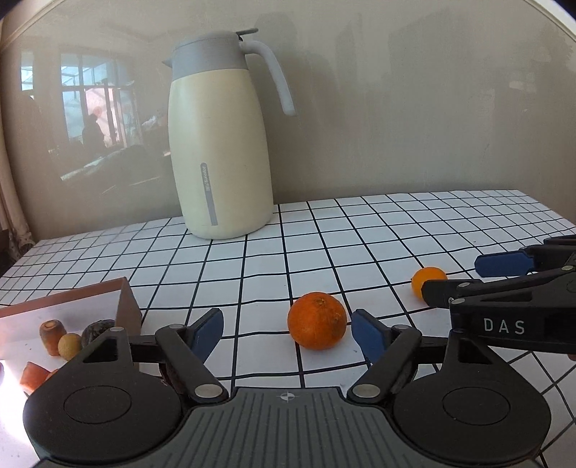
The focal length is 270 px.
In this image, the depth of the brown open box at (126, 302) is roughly 7.4 in.
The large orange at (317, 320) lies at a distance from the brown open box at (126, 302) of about 5.9 in.
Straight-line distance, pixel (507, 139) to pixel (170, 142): 25.8 in.
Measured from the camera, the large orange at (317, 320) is 6.7 in away.
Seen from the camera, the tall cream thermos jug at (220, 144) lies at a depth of 11.2 in.
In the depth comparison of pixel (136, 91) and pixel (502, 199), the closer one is pixel (136, 91).
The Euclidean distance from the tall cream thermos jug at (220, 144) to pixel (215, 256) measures 5.1 in.
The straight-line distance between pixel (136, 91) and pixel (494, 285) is 20.4 in.
